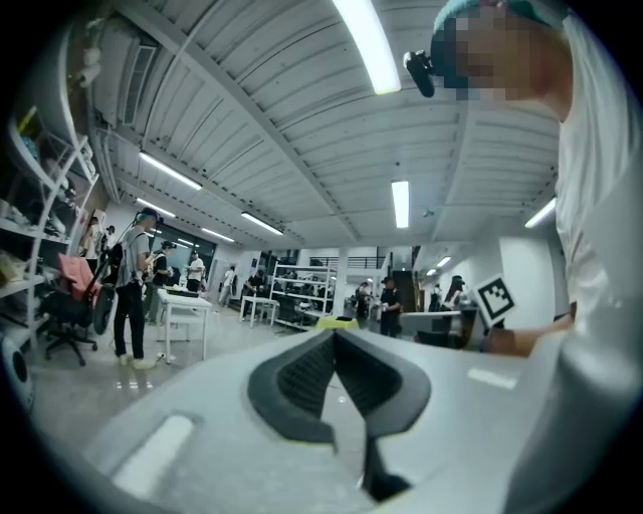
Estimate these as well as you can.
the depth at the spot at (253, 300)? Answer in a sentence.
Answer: I'd estimate 12.4 ft.
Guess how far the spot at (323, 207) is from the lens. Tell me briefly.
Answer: Estimated at 10.8 ft.
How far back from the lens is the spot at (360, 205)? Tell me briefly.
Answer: 9.8 ft, roughly.
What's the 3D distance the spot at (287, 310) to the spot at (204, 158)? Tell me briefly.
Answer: 11.9 ft or so.
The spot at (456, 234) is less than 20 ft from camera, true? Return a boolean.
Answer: True
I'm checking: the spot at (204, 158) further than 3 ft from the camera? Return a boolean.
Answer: True
